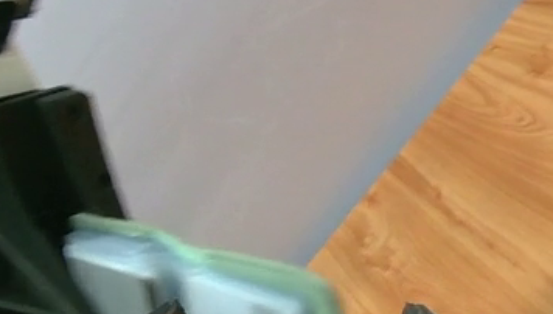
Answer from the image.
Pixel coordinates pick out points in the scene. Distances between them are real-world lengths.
Distance (the spot at x=272, y=223, the spot at x=326, y=215): 71 millimeters
range offset the spot at x=111, y=280 behind the spot at x=243, y=297: 49 millimeters
the spot at x=326, y=215 observed depth: 841 millimeters
the spot at x=370, y=293/the spot at x=302, y=230 farther from lens: the spot at x=302, y=230
depth at the spot at x=372, y=136: 825 millimeters
the spot at x=272, y=223 depth (from camera): 823 millimeters
